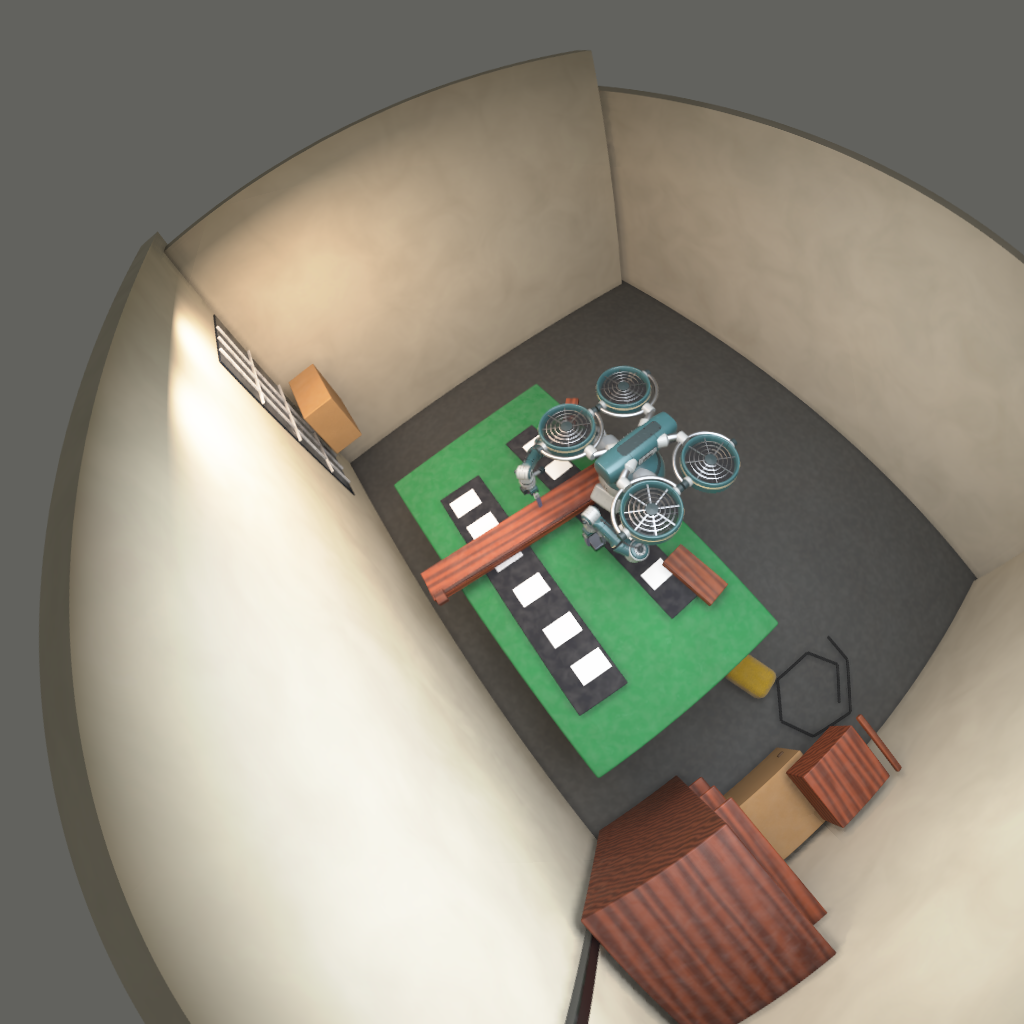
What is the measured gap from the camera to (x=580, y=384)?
10.968 ft

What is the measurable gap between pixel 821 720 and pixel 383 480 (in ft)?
11.27

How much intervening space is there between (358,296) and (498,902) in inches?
121.50

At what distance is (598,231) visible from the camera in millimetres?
3194

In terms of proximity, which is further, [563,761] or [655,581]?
[563,761]

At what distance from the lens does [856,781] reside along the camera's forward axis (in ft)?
4.28

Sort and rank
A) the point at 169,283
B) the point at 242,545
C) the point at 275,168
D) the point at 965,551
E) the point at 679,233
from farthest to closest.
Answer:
the point at 679,233 → the point at 965,551 → the point at 275,168 → the point at 169,283 → the point at 242,545

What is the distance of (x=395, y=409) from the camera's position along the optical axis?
11.260 feet

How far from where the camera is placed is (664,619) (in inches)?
69.64

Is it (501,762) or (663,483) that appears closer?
(663,483)

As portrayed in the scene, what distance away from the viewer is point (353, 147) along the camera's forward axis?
179.2cm

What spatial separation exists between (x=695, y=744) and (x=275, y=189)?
3810 millimetres

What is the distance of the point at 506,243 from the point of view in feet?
9.38

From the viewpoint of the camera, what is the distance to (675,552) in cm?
184.2

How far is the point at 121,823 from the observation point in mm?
265

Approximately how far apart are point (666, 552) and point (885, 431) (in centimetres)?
199.2

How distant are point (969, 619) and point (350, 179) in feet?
14.89

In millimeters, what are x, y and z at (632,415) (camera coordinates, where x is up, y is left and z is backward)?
(400, -499, -1777)

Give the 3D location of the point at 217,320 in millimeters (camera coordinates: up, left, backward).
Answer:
(1082, 1664, -1980)

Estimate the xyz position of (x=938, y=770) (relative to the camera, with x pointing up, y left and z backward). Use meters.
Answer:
(-1.070, -1.765, -1.007)

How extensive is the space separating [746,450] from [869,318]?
1261 millimetres

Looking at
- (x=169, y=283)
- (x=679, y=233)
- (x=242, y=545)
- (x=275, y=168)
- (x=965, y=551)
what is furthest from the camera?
(x=679, y=233)
